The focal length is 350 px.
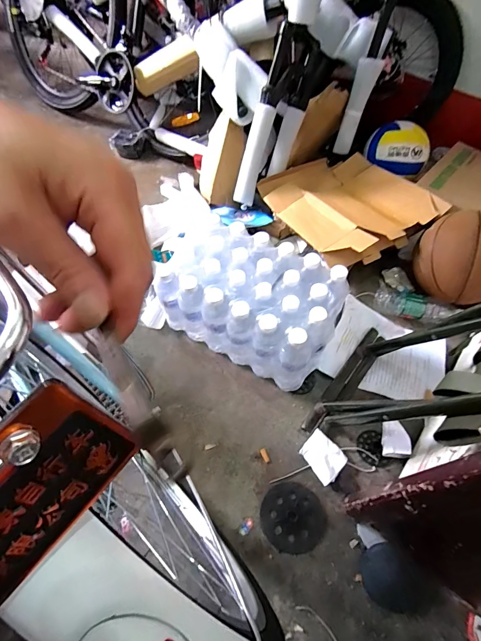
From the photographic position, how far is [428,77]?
1.156 metres

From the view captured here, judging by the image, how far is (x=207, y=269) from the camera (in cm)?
73.3

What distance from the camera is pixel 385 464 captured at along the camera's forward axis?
73.3cm

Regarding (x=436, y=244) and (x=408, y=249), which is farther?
(x=408, y=249)

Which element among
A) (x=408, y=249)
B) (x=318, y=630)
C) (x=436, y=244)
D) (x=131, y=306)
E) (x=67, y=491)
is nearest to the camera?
(x=67, y=491)

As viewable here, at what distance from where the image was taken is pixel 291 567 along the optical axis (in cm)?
63.8

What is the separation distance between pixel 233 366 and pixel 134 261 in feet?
2.279

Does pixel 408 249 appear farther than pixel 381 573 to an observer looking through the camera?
Yes

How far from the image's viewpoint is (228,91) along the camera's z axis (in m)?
0.981

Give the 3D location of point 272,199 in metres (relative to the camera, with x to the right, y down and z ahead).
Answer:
(0.091, -0.347, 1.001)

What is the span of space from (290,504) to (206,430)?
22.6 centimetres

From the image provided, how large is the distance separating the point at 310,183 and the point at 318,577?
3.177 feet

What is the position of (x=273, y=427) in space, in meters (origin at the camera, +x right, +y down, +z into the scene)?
(0.072, 0.235, 0.771)

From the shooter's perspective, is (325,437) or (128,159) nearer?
(325,437)

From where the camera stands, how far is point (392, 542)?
630 mm

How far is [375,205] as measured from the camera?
3.158 feet

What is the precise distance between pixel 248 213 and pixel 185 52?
500 mm

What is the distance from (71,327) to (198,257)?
2.031 ft

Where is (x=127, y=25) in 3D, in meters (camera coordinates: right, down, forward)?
(-0.353, -0.928, 1.099)

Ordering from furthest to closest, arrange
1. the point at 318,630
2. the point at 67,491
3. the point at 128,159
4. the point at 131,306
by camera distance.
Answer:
the point at 128,159 → the point at 318,630 → the point at 131,306 → the point at 67,491

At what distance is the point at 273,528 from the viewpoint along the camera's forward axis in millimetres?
669

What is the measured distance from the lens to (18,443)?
118mm

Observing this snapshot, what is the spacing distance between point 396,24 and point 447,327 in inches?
40.90
